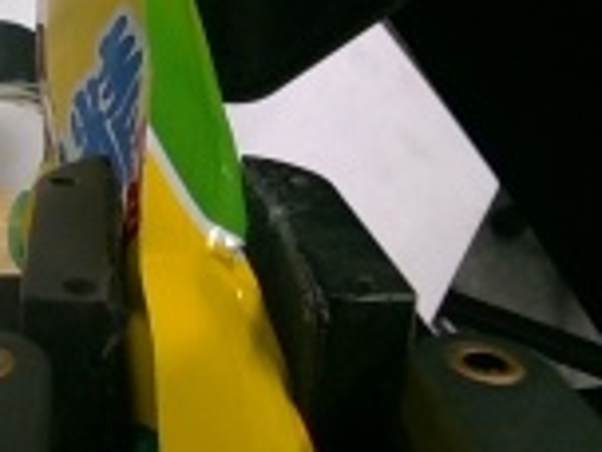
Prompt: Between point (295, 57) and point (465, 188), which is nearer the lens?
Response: Point (295, 57)

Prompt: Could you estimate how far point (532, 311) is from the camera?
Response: 163.6 cm

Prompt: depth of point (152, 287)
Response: 8.5 cm

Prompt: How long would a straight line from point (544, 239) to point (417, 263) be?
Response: 117.7 cm

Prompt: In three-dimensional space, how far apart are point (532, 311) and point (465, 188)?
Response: 120.7 cm

